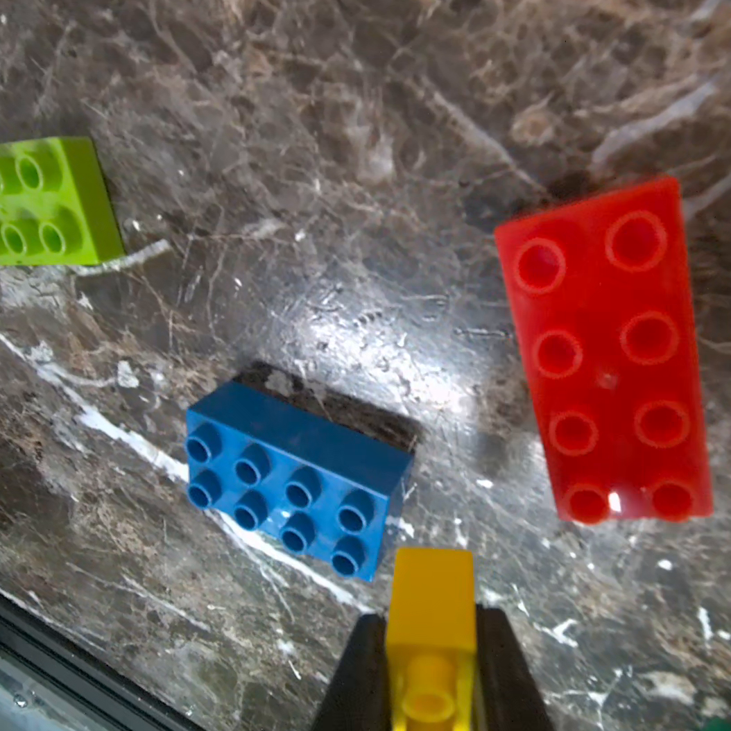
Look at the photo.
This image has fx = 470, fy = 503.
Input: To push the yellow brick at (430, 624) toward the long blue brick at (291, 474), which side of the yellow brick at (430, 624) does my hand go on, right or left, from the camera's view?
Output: right
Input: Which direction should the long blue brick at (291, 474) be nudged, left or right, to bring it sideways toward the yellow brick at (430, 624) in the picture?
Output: right
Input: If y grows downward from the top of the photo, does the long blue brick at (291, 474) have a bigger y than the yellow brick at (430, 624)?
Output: no
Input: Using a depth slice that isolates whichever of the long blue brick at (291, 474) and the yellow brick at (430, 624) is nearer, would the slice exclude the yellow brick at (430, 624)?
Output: no
